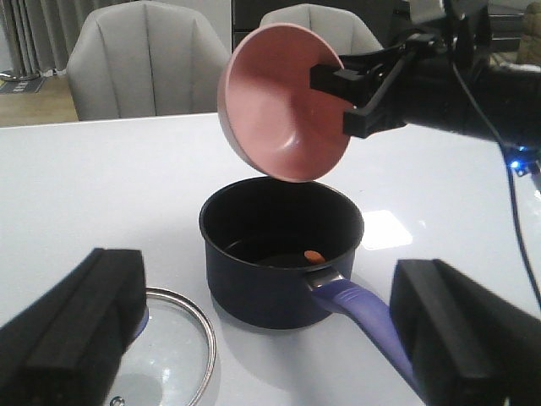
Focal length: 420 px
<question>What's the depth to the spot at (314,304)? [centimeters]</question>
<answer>39.4 centimeters</answer>
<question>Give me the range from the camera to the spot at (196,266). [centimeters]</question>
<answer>49.2 centimeters</answer>
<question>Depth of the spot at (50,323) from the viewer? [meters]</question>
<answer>0.078 meters</answer>
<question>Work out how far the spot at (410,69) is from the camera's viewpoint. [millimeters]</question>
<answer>330 millimeters</answer>
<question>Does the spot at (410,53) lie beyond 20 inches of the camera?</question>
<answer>No</answer>
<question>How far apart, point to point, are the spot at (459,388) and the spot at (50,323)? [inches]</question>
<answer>3.0 inches</answer>
